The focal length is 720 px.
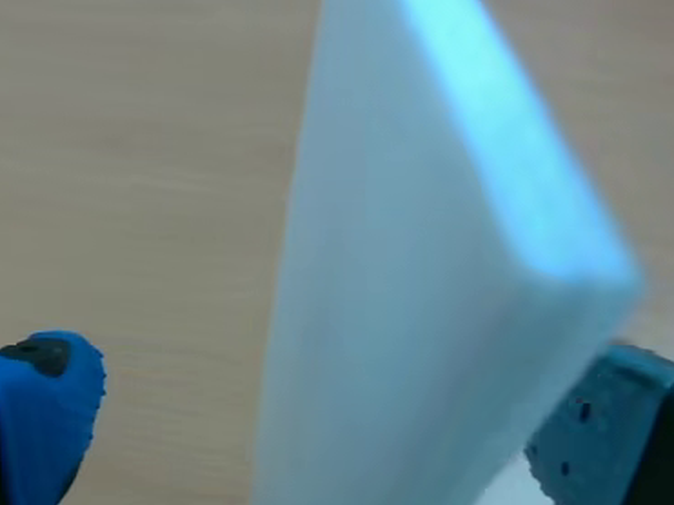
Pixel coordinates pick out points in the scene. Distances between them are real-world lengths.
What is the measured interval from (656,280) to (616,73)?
0.126 metres

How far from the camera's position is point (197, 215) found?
0.237 m

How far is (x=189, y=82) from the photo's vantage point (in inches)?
11.24

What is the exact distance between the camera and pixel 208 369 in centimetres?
19.7

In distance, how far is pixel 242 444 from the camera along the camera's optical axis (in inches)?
7.21

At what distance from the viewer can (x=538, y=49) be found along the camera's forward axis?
1.130 ft

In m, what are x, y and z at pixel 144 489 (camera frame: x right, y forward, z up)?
(-0.048, 0.169, -0.059)

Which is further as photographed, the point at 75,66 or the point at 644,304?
the point at 75,66

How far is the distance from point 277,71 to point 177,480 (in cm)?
18.3

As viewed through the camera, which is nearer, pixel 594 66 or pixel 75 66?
pixel 75 66

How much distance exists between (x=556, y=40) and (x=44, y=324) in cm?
26.7

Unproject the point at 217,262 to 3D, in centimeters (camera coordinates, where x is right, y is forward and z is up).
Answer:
(-3.8, 22.4, -0.3)

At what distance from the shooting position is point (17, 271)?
0.682 ft

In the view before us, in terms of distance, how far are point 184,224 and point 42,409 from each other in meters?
0.140

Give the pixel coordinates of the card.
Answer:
[411,297]

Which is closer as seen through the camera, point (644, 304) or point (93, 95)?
point (644, 304)

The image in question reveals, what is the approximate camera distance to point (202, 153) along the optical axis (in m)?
0.258

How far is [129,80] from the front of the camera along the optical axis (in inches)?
11.03
